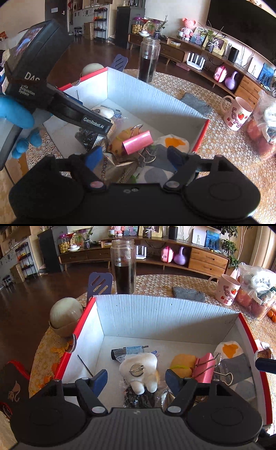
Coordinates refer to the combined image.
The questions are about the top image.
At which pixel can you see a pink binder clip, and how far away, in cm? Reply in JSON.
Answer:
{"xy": [138, 142], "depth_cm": 21.0}

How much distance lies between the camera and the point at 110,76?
324 mm

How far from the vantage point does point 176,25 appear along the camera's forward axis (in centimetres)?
160.2

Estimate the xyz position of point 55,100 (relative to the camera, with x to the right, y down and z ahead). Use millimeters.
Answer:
(-72, -15, 100)

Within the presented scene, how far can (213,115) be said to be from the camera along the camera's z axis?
39.1 cm

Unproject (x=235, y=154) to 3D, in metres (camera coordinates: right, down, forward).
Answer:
(0.293, 0.109, 0.282)

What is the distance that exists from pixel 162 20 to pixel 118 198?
2443 millimetres

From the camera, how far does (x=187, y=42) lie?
4.865 feet

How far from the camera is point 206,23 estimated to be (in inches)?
48.93

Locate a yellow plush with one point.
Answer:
(119,139)

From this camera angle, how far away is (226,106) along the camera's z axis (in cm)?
44.8

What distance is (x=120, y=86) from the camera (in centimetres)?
32.4

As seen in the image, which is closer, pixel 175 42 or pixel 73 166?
pixel 73 166

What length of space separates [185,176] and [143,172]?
0.12 m

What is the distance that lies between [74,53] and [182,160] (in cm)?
265.7

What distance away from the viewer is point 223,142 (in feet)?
1.02

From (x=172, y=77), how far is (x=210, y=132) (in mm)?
317

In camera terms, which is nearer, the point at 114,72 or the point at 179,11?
the point at 114,72

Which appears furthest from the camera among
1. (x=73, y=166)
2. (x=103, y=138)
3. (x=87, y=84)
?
(x=87, y=84)

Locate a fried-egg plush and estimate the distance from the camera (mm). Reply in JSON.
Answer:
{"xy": [174, 142], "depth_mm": 209}
